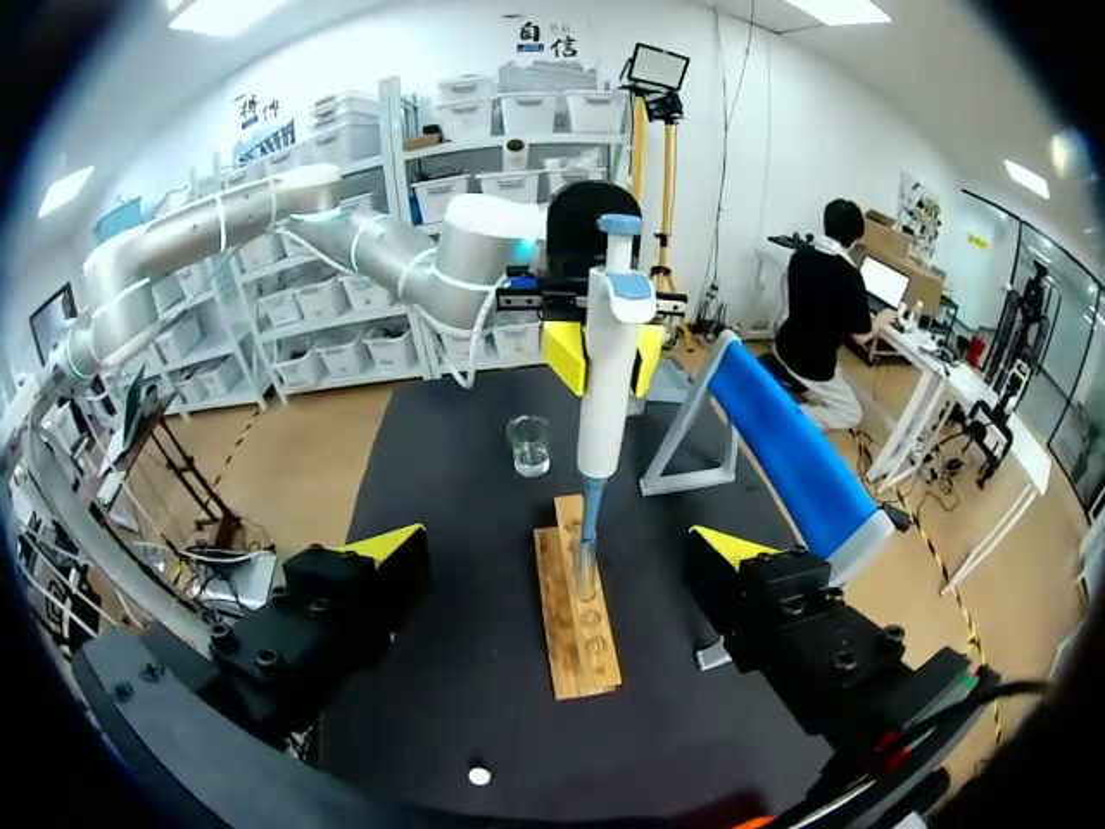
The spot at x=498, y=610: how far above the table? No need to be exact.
Its height is 0 cm.
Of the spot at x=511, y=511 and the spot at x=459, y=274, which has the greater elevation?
It's the spot at x=459, y=274.
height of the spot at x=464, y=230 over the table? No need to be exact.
Its height is 39 cm.
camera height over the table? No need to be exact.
It's 45 cm up.
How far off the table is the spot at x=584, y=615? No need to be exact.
It's 8 cm up.
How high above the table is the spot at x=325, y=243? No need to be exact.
Its height is 39 cm.
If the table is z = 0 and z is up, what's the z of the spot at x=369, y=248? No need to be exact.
It's 37 cm up.
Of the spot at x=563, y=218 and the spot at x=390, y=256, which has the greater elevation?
The spot at x=563, y=218 is higher.
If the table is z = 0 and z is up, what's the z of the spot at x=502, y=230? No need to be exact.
Its height is 38 cm.
